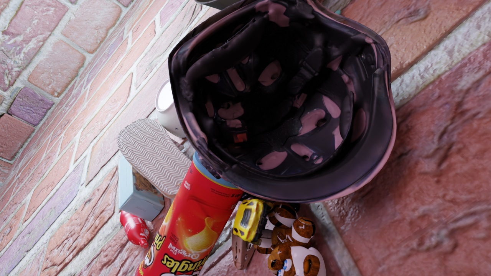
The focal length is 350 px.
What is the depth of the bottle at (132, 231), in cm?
70.0
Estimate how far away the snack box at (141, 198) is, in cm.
75.4
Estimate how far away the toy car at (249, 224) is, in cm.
41.2
